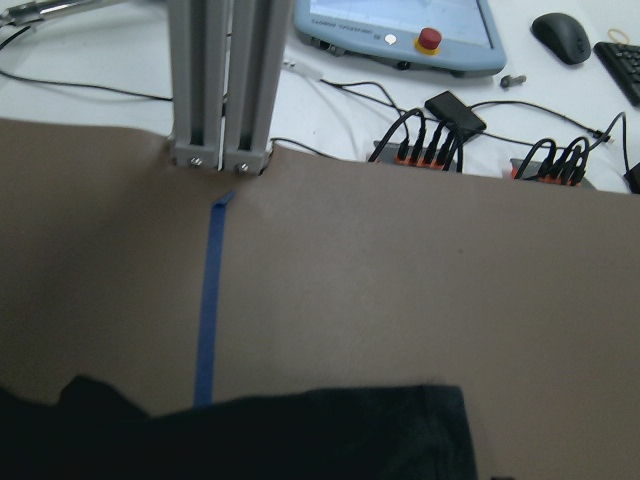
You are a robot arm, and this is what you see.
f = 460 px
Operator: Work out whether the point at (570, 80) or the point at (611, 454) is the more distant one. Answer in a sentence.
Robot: Depth comparison of the point at (570, 80) and the point at (611, 454): the farther is the point at (570, 80).
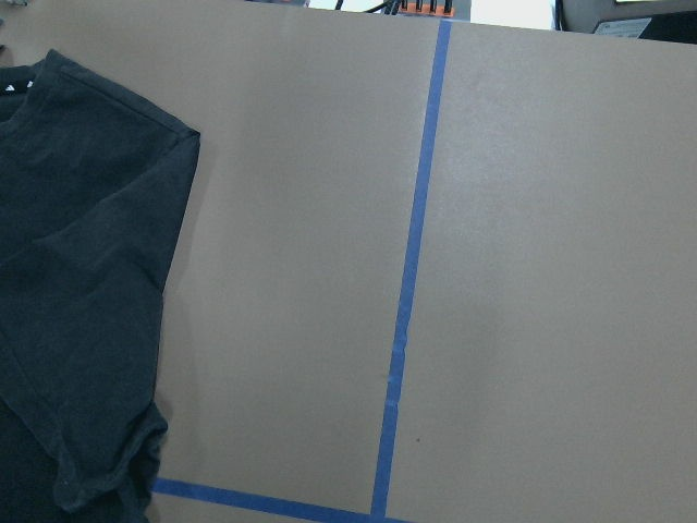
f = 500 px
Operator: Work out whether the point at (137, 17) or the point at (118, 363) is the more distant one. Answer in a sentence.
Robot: Depth comparison of the point at (137, 17) and the point at (118, 363): the farther is the point at (137, 17).
